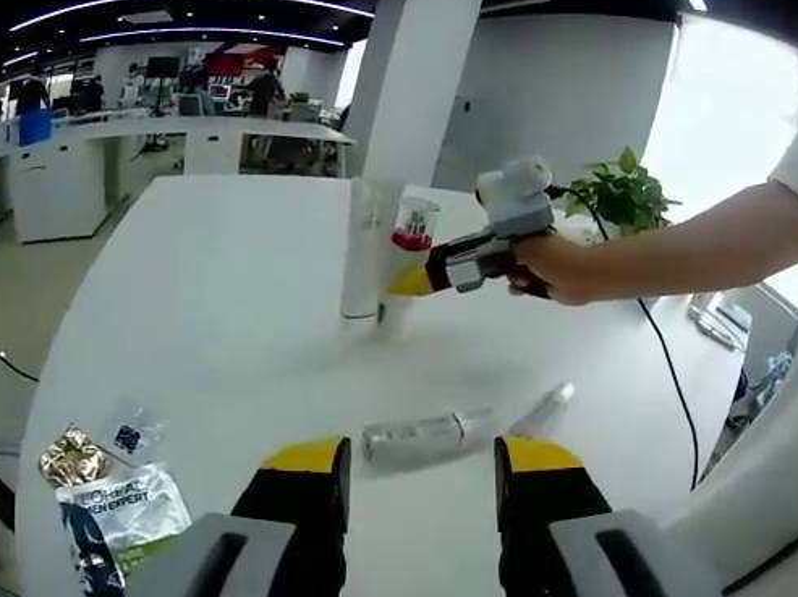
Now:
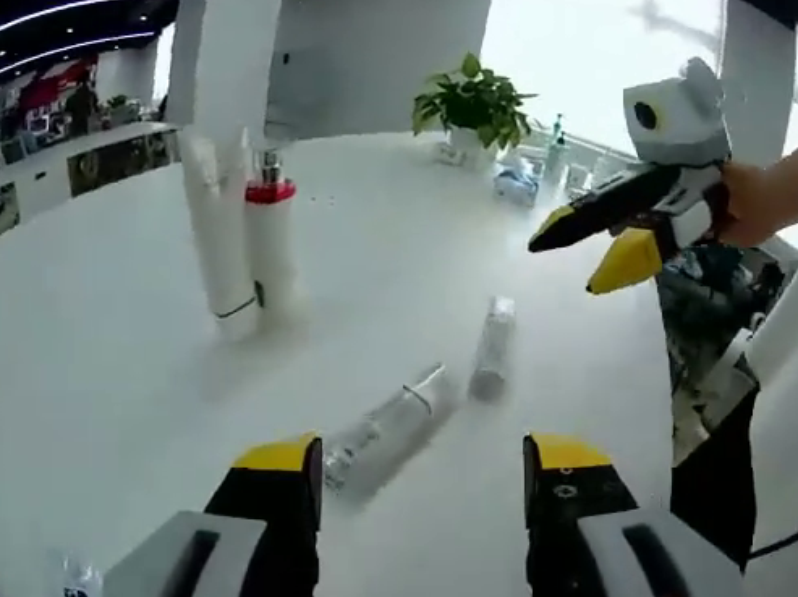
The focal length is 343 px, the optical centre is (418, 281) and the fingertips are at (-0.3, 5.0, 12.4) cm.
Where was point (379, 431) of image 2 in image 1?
[420, 434]
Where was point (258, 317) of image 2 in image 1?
[373, 328]
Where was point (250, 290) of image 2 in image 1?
[374, 307]
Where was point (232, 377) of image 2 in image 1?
[332, 365]
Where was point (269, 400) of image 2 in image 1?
[355, 385]
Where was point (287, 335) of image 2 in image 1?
[391, 348]
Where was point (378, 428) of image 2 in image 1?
[419, 431]
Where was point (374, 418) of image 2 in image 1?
[420, 424]
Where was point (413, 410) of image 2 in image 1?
[451, 434]
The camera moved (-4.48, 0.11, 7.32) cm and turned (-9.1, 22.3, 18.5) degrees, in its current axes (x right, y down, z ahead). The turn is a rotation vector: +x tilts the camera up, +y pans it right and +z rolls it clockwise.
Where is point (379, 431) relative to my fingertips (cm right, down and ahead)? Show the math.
Match in image 1: (420, 434)
Lens distortion: too large to triangulate
Depth by eye ≈ 20.1 cm
Right of the camera ≈ -2.4 cm
Down from the camera ≈ 9.5 cm
From the fingertips = (right, down, depth) − fingertips = (-2.4, 9.5, 20.1) − (-0.3, 5.0, 12.4) = (-2.1, 4.5, 7.7) cm
Would closing now pinch that exact spot? no
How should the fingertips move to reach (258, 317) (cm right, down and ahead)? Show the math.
Match in image 1: (373, 328)
Lens distortion: too large to triangulate
Depth by eye ≈ 29.8 cm
Right of the camera ≈ -15.1 cm
Down from the camera ≈ 3.5 cm
From the fingertips = (right, down, depth) − fingertips = (-15.1, 3.5, 29.8) − (-0.3, 5.0, 12.4) = (-14.8, -1.5, 17.4) cm
Would closing now pinch that exact spot? no
